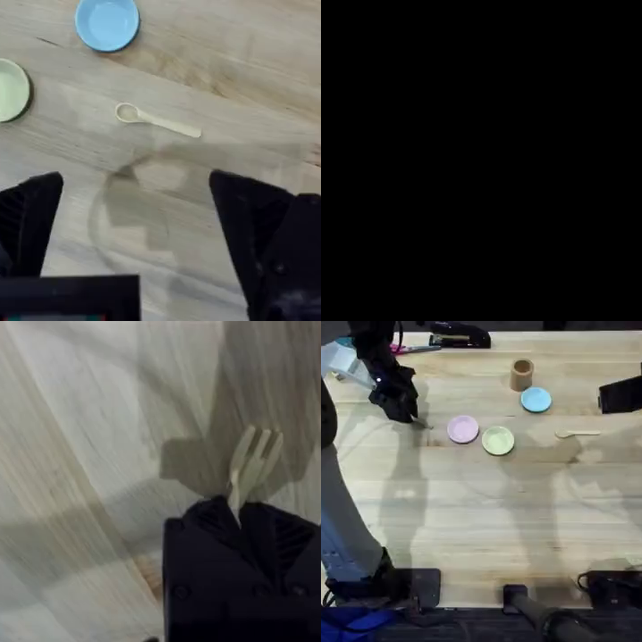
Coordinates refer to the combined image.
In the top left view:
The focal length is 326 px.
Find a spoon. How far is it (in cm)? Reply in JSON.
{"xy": [156, 120], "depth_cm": 40.8}
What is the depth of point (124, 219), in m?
0.410
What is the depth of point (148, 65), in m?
0.411
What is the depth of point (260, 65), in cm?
40.5
